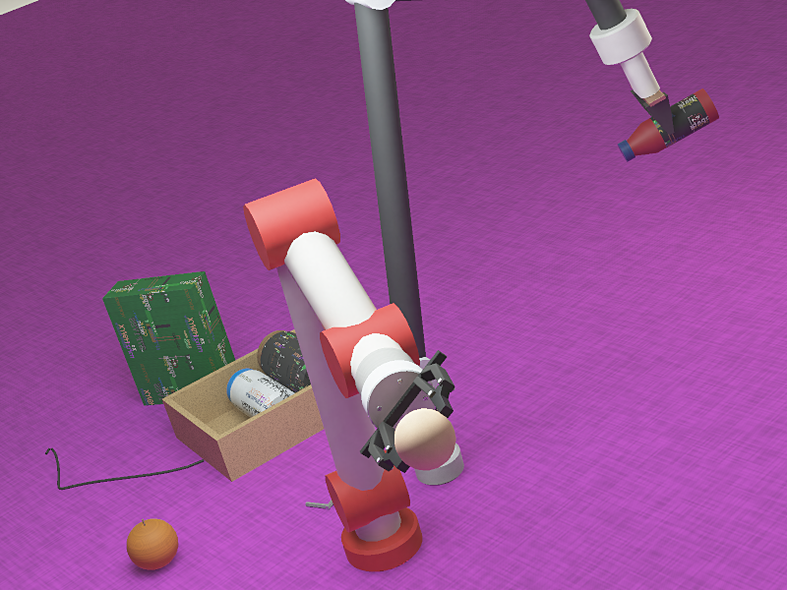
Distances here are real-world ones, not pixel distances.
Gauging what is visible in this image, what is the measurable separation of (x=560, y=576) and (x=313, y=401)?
1.830 feet

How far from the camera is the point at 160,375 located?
215.4 cm

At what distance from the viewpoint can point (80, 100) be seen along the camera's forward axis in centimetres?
425.2

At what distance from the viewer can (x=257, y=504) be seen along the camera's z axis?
6.032ft

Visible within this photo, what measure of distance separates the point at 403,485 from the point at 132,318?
27.62 inches

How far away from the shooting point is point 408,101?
336.0cm

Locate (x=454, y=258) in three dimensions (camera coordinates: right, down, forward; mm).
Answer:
(115, -70, 2423)

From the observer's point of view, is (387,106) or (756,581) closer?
(756,581)

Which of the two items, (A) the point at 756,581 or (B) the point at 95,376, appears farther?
(B) the point at 95,376

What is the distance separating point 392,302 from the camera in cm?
167.6

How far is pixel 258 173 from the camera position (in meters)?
3.14

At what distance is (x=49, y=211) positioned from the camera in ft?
10.75

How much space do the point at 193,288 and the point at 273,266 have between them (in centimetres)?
67.5

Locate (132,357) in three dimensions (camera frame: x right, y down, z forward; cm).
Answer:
(-44.0, 10.5, 215.1)

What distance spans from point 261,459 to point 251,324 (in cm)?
49.8

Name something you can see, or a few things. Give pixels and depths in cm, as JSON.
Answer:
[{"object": "box", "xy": [168, 331], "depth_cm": 210.5}, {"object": "ball", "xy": [424, 440], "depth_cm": 115.9}]

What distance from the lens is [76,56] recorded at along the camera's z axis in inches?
192.71

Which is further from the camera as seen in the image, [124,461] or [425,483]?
[124,461]
